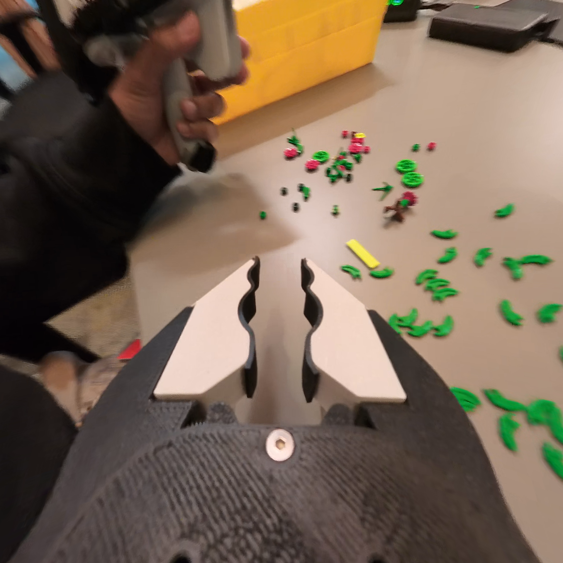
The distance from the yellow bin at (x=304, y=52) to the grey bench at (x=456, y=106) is 20.2 centimeters.
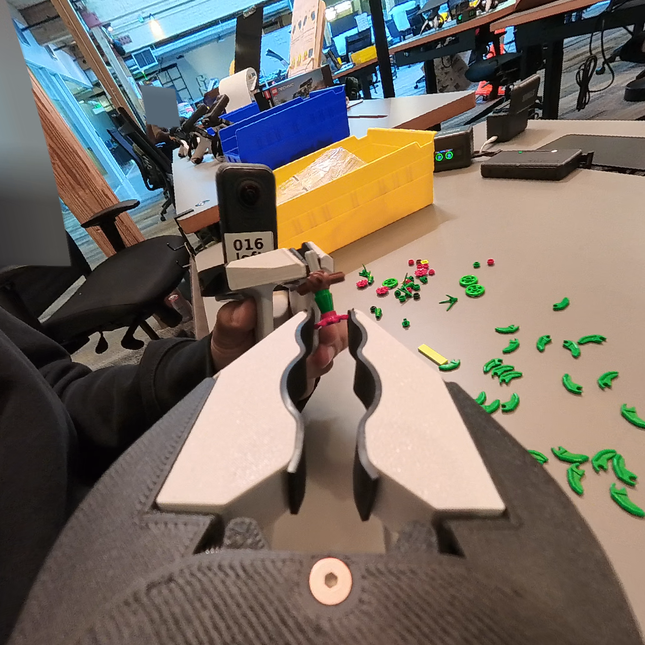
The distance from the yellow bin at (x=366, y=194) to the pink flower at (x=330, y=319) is 41.1 centimeters.
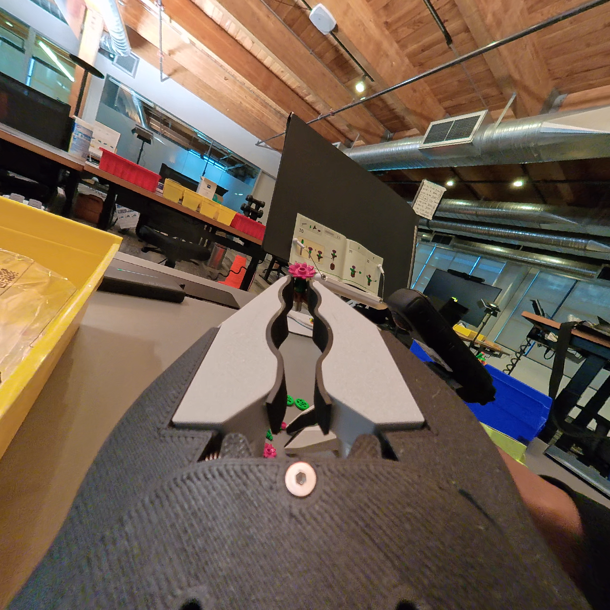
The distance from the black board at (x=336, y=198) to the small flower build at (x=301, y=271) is 48.3 centimeters.
